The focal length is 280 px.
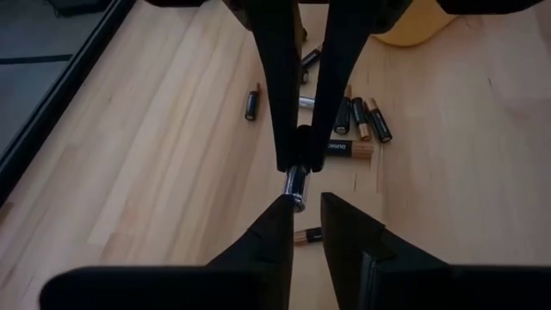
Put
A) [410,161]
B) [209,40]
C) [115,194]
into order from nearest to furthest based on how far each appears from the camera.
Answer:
[410,161], [115,194], [209,40]

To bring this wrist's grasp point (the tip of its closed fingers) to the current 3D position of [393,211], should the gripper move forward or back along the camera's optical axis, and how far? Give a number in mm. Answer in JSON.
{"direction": "forward", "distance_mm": 95}

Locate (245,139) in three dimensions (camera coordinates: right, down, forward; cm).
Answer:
(-3.0, -1.7, 26.8)

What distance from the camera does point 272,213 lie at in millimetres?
84

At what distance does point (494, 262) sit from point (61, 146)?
42.7cm

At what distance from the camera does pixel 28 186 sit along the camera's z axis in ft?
0.999

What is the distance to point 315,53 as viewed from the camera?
29.1 centimetres

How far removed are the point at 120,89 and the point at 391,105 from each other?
32.2 centimetres

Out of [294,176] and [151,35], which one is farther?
[151,35]

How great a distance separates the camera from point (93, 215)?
10.45 inches

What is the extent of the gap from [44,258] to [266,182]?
0.715ft

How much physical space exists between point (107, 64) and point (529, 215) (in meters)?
0.487

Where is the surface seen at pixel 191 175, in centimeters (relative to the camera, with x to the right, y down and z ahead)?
(-8.1, 1.7, 26.2)

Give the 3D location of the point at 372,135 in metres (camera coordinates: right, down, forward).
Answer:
(0.081, -0.019, 0.238)

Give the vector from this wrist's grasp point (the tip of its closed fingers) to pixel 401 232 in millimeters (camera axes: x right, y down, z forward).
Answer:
(78, 34, 87)

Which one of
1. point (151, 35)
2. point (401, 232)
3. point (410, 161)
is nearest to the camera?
point (401, 232)

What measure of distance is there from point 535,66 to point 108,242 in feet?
1.318

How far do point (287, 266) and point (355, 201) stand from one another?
152mm

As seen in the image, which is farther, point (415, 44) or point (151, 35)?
point (151, 35)

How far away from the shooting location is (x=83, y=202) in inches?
10.86

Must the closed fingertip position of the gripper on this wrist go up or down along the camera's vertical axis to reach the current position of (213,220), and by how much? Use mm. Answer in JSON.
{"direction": "down", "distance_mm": 34}

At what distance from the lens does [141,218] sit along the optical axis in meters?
0.251

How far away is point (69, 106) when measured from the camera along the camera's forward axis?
0.360 m

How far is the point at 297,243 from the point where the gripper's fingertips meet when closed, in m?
0.106

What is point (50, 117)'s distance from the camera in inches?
13.60

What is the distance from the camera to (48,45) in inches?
88.52
